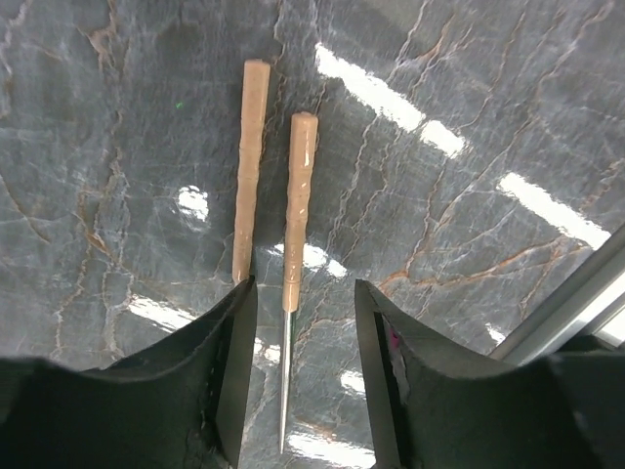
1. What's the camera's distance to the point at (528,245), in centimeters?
16.5 cm
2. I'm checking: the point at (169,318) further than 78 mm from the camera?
Yes
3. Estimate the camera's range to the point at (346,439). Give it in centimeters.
21.7 cm
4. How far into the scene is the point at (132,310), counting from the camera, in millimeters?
160 mm
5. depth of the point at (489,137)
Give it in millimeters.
139 mm
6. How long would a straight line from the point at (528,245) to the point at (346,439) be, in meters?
0.145 m
